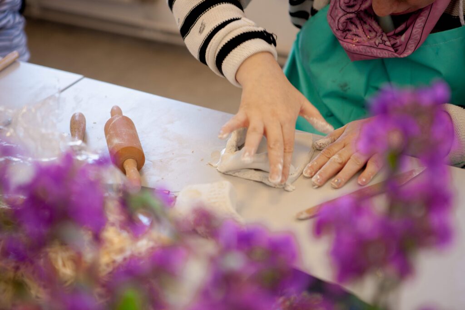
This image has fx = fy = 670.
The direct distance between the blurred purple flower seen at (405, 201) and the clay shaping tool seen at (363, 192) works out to 321 mm.
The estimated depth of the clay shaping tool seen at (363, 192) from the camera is 745 mm.
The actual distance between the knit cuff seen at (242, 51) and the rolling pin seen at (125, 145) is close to 193 mm.
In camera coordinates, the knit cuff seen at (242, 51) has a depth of 839 mm.
